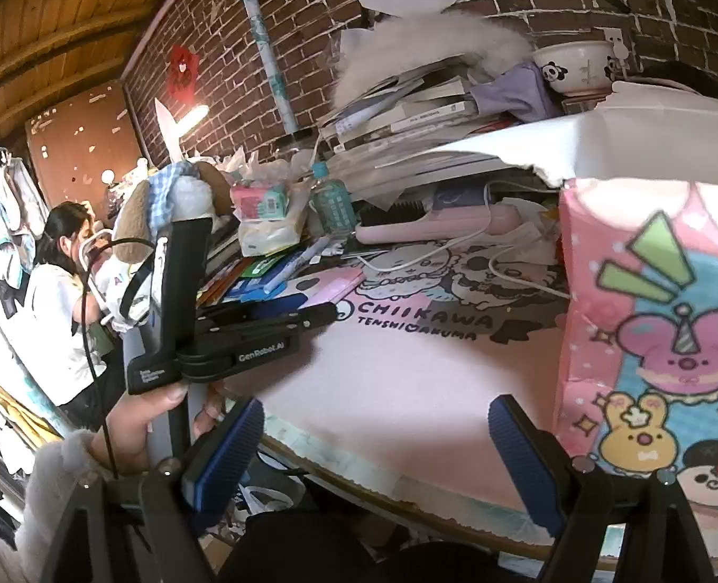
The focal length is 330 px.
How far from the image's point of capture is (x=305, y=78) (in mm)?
751

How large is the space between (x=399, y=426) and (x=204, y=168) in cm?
49.3

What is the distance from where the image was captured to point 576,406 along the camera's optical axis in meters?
0.097

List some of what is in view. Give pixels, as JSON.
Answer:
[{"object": "glossy pink paper gift bag", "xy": [685, 353]}]

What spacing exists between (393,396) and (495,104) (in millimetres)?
350

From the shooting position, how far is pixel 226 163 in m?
1.059

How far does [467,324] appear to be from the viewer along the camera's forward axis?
0.761ft

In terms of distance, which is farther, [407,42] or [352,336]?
[407,42]

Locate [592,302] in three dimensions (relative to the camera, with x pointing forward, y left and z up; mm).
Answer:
(71, -63, -2)

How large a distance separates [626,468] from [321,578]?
259mm

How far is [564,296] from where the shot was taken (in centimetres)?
21.7

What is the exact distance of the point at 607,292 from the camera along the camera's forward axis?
0.214 feet

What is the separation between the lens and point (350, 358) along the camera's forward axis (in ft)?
0.796

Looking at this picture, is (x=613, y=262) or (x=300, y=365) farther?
(x=300, y=365)

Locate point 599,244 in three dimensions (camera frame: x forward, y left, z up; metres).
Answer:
(0.062, -0.057, 0.012)

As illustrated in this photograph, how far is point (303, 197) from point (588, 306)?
1.567ft

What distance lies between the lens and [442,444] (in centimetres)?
15.8

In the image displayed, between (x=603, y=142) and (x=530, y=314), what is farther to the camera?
(x=530, y=314)
